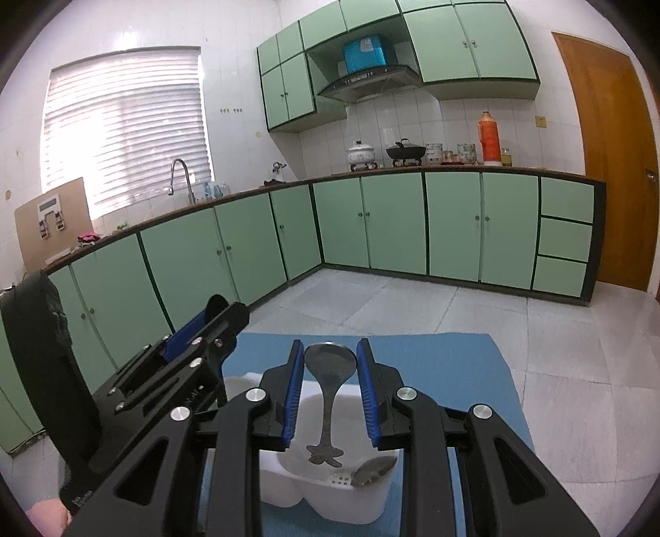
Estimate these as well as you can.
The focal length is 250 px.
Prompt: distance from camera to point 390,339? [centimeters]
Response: 40 cm.

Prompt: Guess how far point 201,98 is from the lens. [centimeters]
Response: 154 cm.

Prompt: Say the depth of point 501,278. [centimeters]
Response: 133 cm.

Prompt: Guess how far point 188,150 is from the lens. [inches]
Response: 63 in.

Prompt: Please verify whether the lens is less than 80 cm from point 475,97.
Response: No.

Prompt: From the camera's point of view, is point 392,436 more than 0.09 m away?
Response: No.

